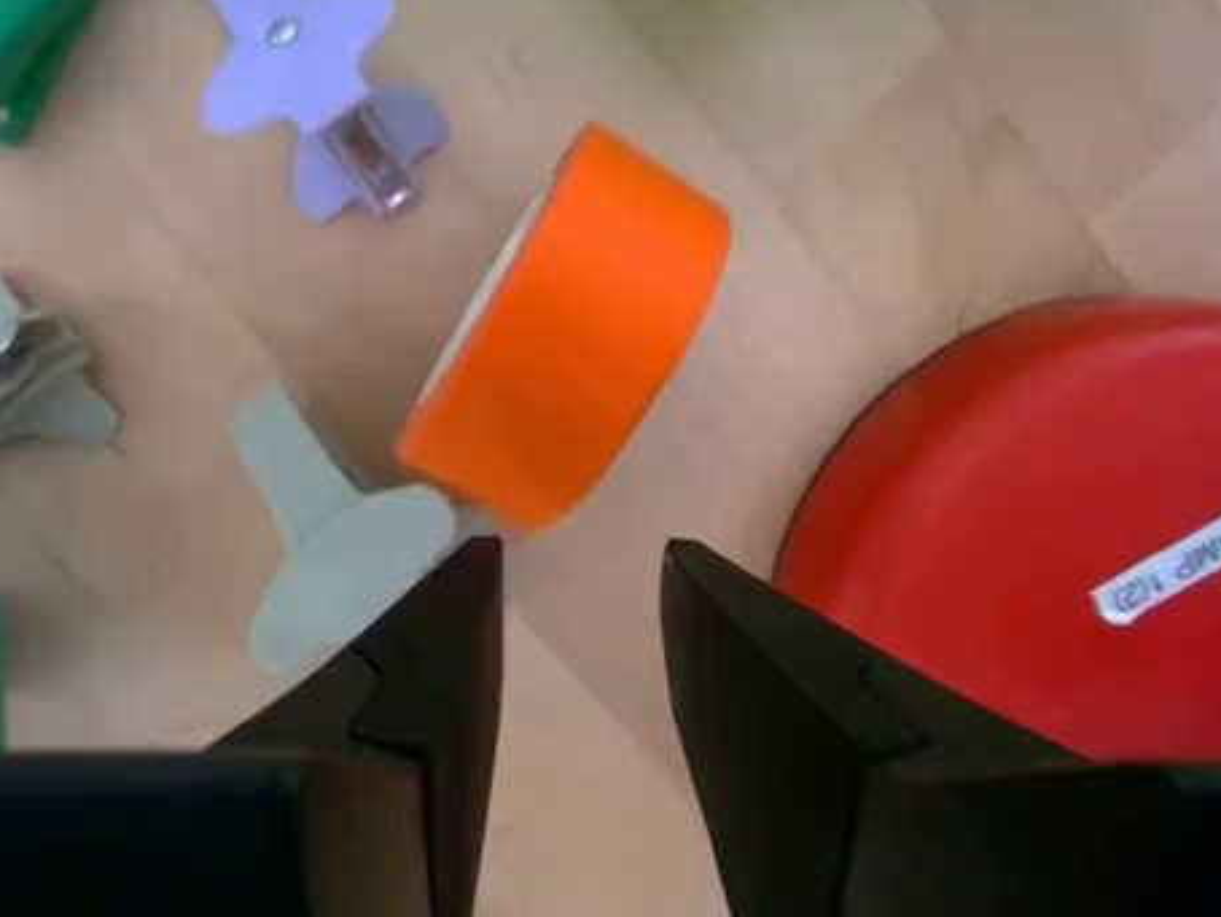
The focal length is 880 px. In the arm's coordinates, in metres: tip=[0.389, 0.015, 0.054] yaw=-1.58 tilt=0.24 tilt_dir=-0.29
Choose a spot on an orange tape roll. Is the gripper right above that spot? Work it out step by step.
Orange tape roll: pixel (587, 307)
Where the gripper would land: (572, 540)
Error right in the picture: about 0.001 m
Error up in the picture: about 0.034 m
Picture right, in the arm's axes = (cos(yaw), sin(yaw)) = (cos(-1.58), sin(-1.58)) = (-0.009, -1.000)
Picture up, in the arm's axes = (-sin(yaw), cos(yaw)) = (1.000, -0.009)
Move = error right * picture right + error up * picture up = 0.001 * (-0.009, -1.000) + 0.034 * (1.000, -0.009) = (0.034, -0.001) m
New position = tip + move = (0.389, 0.015) + (0.034, -0.001) = (0.423, 0.014) m
Length of the move = sqrt(0.034^2 + (-0.001)^2) = 0.034 m
Lined up (within 0.02 m)? 0.034 >= 0.02, so no
